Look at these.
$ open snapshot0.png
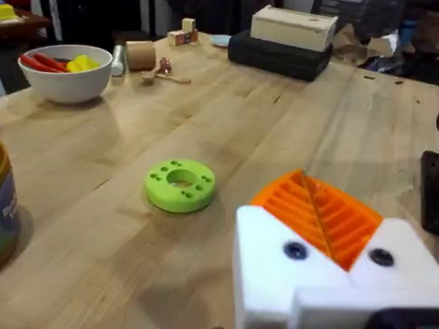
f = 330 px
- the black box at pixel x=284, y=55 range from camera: 78.1 cm.
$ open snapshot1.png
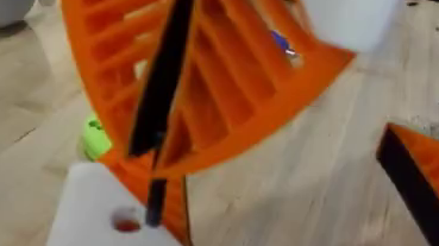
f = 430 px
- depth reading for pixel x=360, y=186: 42.8 cm.
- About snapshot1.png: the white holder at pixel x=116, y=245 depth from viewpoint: 12.0 cm.
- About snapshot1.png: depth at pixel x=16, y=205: 34.6 cm.
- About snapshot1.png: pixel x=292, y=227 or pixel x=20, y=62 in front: Pixel x=292, y=227.
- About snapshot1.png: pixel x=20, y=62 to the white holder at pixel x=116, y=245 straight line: 46.7 cm.
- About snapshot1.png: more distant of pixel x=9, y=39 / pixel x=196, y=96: Pixel x=9, y=39.
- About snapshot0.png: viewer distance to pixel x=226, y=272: 33.6 cm.
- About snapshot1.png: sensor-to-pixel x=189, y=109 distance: 12.6 cm.
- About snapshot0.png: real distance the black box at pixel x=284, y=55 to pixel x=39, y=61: 51.0 cm.
